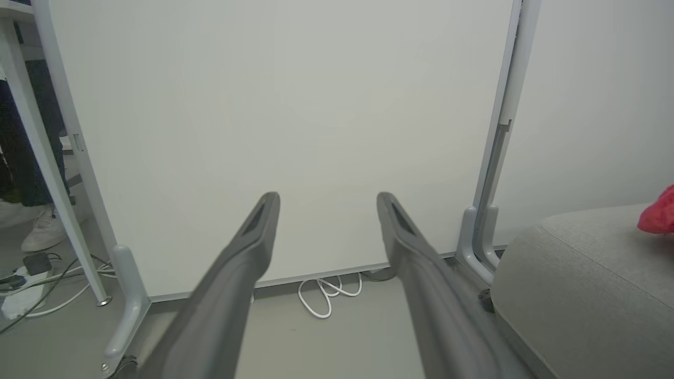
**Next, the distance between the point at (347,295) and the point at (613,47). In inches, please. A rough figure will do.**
41 inches or so.

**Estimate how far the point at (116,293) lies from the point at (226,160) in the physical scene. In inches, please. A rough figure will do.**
About 24 inches, straight-line.

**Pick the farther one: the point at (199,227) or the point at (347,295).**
The farther one is the point at (347,295).

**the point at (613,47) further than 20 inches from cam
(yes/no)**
Yes.

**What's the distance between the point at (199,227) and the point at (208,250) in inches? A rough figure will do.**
Somewhere around 3 inches.

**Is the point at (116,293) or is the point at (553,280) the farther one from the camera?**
The point at (116,293) lies farther out.

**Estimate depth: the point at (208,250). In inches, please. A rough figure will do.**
Close to 26 inches.

